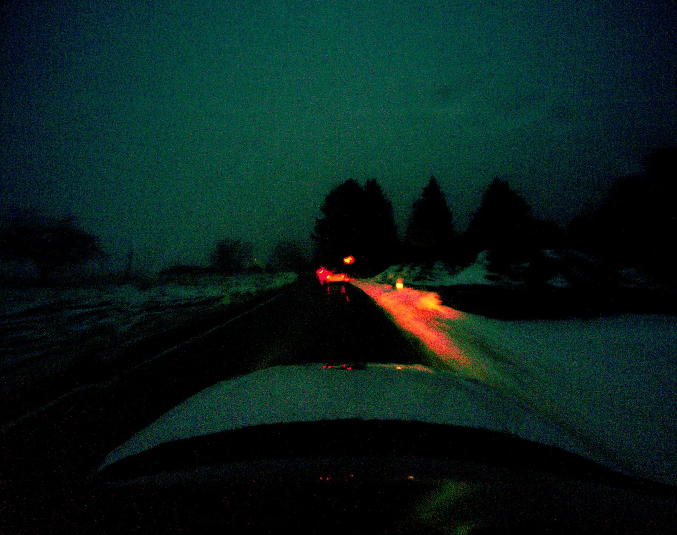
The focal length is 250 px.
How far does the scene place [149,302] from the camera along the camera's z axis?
11.3m

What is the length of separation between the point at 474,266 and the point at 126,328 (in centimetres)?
1402

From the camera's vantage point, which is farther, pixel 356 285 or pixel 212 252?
pixel 356 285

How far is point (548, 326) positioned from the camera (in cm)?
703

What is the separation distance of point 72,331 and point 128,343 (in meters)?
2.52

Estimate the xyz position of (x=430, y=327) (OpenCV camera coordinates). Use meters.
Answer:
(1.86, 1.30, 5.37)

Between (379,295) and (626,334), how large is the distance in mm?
7243

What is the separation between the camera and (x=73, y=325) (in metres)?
7.12

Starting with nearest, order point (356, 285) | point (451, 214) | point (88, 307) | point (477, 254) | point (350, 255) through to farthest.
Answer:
point (88, 307), point (477, 254), point (356, 285), point (451, 214), point (350, 255)

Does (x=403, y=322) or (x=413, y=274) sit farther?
(x=413, y=274)

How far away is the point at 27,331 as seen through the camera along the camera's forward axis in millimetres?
6410

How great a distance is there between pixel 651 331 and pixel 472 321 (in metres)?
4.50

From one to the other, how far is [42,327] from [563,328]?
45.6 feet

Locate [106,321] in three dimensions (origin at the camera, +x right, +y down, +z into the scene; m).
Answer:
(-7.24, 1.67, 7.74)

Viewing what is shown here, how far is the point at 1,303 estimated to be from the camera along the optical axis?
11.2 metres

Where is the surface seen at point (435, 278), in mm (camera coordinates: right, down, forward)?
(7476, 986, 20612)

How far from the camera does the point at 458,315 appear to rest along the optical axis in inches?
279

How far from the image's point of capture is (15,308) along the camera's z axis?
9882 millimetres

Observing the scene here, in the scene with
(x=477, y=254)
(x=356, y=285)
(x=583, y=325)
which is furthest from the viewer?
(x=356, y=285)

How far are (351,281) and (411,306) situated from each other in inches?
611

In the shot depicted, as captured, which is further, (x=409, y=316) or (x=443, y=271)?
(x=443, y=271)

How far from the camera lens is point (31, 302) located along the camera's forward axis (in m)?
11.6

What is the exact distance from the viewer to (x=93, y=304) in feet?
34.7
